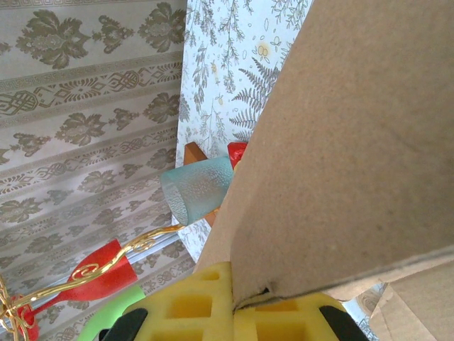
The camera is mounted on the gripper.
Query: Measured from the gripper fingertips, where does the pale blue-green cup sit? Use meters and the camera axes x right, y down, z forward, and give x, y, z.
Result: -0.043, -0.014, 0.248
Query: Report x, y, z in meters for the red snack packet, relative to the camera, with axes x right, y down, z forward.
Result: 0.009, -0.027, 0.353
